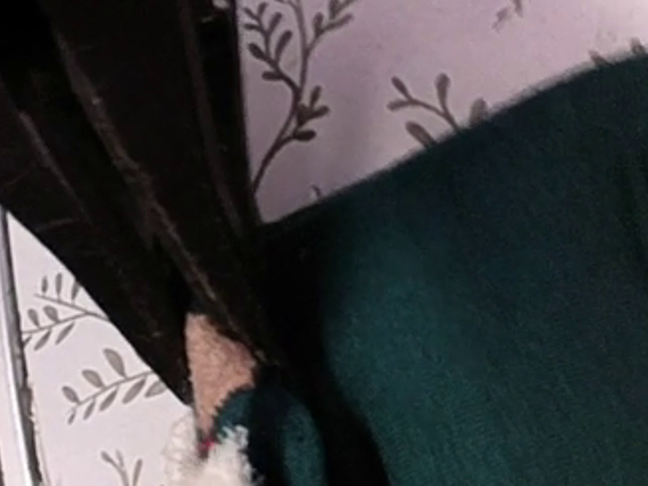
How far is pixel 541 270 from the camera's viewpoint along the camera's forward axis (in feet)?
0.303

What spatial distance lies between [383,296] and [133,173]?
4.1 cm

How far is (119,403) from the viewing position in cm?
13.2

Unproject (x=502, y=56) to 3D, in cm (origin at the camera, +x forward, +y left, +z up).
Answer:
(12.7, -3.6, 3.6)

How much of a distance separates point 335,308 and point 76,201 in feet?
0.140

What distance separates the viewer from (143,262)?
0.327 ft

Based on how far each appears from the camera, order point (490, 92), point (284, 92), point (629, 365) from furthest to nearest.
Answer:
point (284, 92), point (490, 92), point (629, 365)

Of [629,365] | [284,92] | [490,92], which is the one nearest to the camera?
[629,365]

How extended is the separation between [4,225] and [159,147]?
109 mm

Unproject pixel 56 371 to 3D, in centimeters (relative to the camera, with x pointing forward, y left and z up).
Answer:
(14.3, 6.0, -3.0)

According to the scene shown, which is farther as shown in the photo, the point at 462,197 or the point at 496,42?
the point at 496,42

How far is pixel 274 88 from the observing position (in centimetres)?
15.0

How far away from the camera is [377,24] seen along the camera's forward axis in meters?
0.144

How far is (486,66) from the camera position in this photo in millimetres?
128

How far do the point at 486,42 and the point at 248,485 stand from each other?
0.313 ft

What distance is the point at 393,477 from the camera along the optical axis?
0.286ft

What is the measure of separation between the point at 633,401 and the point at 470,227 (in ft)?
0.117

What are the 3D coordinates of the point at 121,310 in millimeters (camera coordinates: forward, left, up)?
(98, 30, -10)

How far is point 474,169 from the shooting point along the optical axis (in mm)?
104

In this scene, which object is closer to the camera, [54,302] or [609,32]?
[609,32]

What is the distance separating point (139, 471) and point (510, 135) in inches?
3.60

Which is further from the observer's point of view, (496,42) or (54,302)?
(54,302)

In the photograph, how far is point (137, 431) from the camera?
128mm
